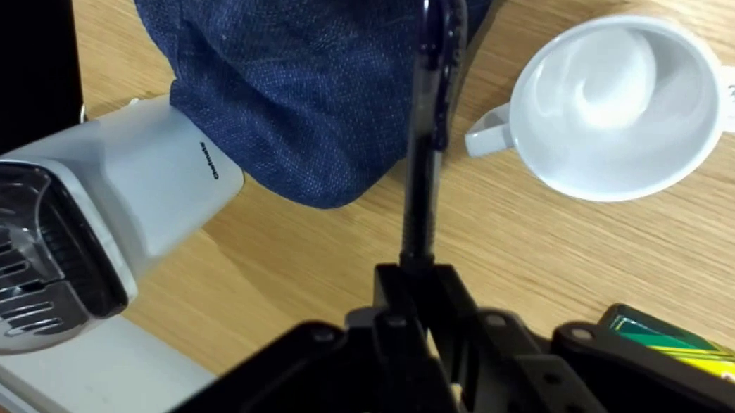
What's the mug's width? 9.4 centimetres.
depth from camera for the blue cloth 38.5 centimetres.
